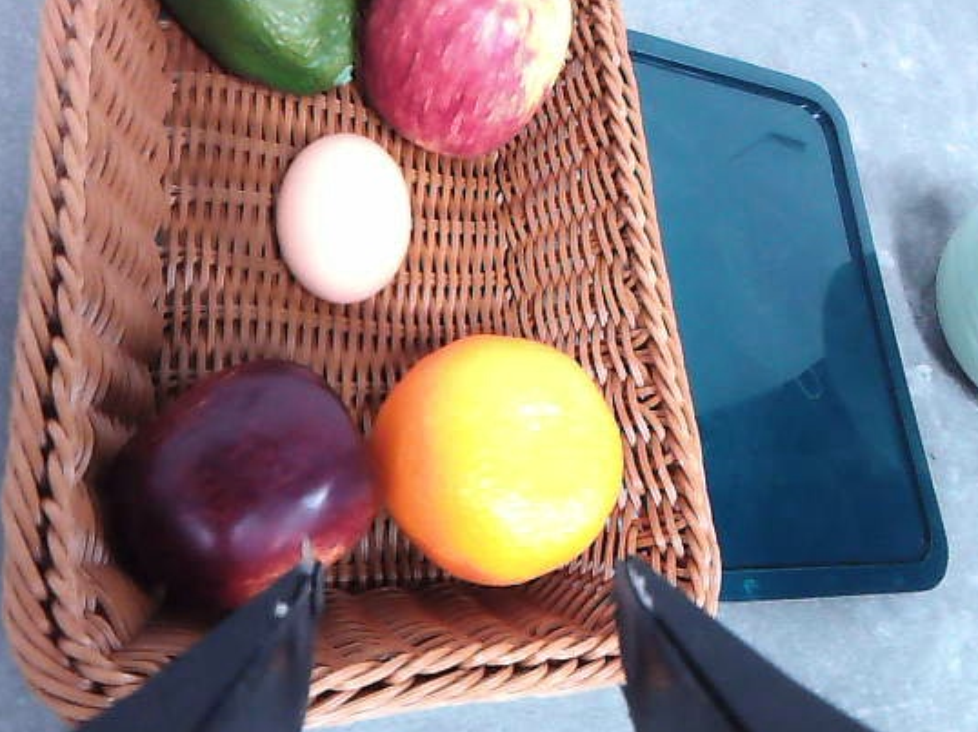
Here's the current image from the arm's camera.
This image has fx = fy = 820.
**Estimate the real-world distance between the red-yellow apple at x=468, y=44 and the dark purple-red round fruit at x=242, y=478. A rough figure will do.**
About 6in.

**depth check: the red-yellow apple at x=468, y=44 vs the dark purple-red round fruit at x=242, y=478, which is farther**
The red-yellow apple.

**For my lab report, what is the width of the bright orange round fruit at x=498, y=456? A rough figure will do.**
About 3in.

